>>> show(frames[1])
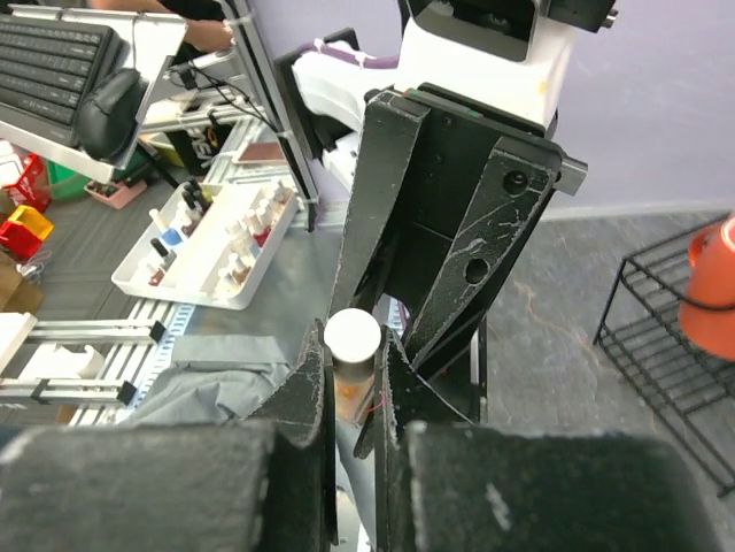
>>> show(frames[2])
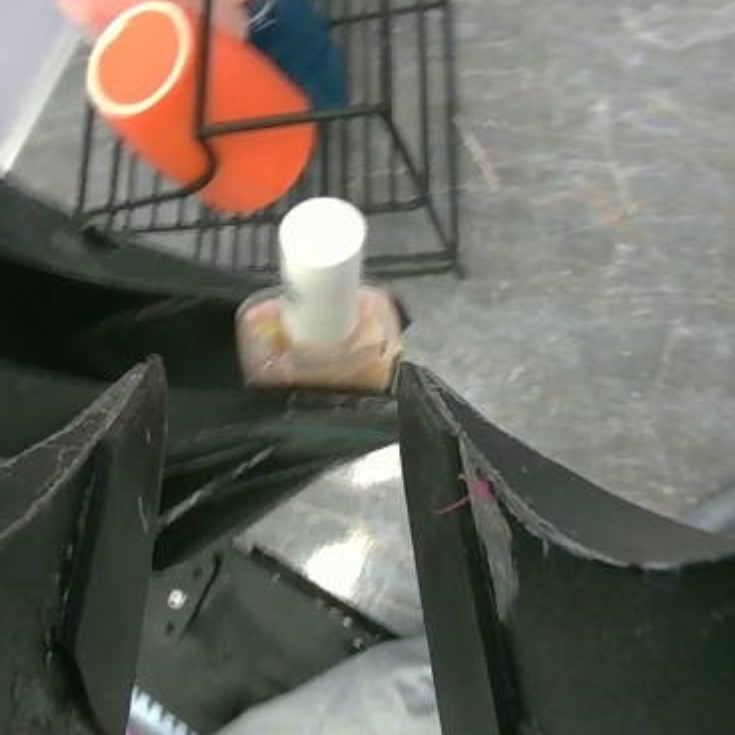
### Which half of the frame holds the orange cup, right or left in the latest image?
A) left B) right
A

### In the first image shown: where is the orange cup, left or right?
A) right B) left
A

